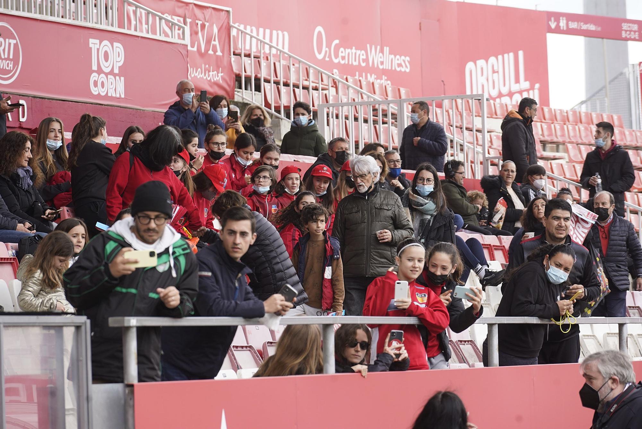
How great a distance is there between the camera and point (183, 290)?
26.8ft

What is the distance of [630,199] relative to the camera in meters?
39.1

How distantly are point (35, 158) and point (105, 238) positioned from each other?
8491 millimetres

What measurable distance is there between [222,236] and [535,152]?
54.5 feet

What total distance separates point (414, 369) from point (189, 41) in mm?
16786

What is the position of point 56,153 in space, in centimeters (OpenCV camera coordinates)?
(-243, -56, 1705)

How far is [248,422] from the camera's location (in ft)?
29.3

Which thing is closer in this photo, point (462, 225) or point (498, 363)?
point (498, 363)

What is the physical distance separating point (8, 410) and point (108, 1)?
1747 cm

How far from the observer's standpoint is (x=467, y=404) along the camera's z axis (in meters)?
11.5

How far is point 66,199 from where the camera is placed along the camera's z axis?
1597 cm

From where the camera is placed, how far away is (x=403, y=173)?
22531 mm

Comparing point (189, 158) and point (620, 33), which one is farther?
point (620, 33)

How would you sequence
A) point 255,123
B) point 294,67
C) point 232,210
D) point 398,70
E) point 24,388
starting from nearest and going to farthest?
point 24,388 < point 232,210 < point 255,123 < point 294,67 < point 398,70

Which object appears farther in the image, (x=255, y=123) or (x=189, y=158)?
(x=255, y=123)

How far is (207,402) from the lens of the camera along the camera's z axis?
8523 mm

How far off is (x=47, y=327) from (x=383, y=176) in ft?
31.2

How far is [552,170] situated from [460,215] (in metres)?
18.8

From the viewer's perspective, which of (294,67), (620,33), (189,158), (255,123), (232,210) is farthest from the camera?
(620,33)

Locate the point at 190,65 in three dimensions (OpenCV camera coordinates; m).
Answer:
(-1.90, -2.17, 27.03)

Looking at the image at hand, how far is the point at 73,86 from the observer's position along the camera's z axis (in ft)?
74.7

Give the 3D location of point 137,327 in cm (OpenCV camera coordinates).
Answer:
(-80, 49, 809)

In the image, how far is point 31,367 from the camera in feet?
24.0
